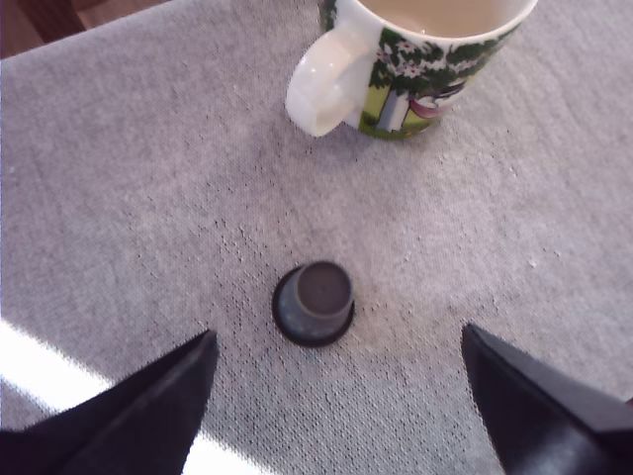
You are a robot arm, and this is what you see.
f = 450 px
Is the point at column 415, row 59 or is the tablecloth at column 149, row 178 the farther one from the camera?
The tablecloth.
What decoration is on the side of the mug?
A colourful illustration with leaves and pale flowers
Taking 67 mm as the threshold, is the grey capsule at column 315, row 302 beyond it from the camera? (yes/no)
Yes.
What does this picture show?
A small dark grey capsule-like object sits on a grey cloth near a decorated mug, with two dark gripper fingers at the bottom of the view.
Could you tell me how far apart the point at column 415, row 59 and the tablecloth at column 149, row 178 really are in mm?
130 mm.
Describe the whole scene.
A grey cloth covers the surface, with a small dark, round-rimmed object near the middle and a white-handled mug with a colourful picture on it at the top. Two dark gripper fingers reach in from the bottom corners. A bright strip of light falls across the cloth at the lower left.
